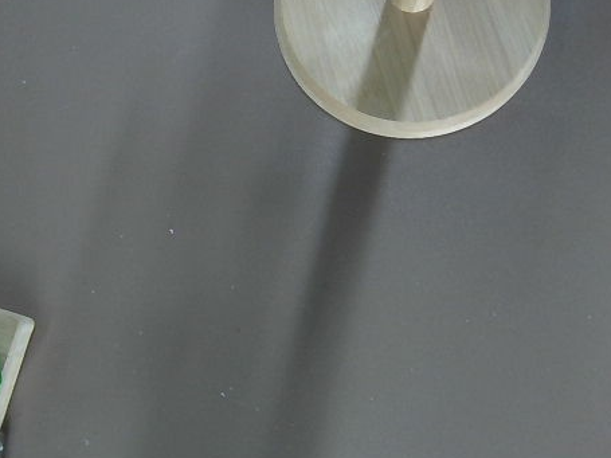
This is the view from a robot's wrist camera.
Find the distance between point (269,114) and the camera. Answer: 34.2 cm or so.
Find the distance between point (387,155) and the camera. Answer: 33.5 cm or so.
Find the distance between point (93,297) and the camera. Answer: 33.0 cm or so.
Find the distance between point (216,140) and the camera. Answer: 34.1 cm or so.
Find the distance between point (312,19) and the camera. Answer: 33.8 cm or so.
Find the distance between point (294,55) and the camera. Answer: 33.6 cm or so.
